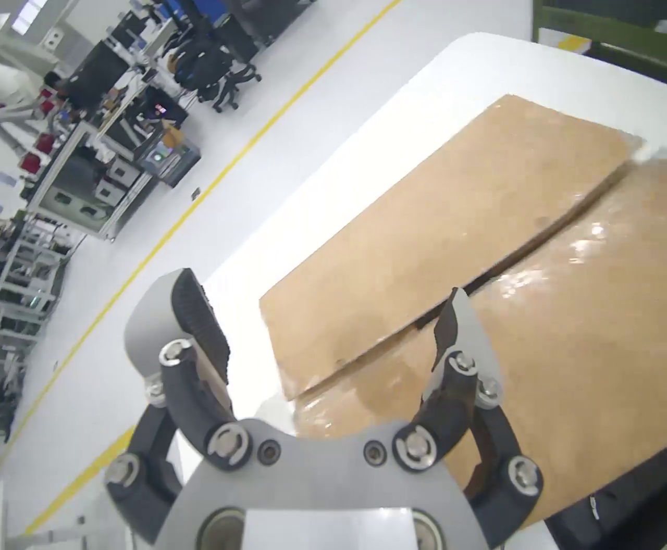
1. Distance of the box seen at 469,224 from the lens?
about 7.1 inches
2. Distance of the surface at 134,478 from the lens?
about 2.4 inches
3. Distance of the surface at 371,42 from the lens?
about 68.6 inches
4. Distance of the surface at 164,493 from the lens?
about 2.4 inches
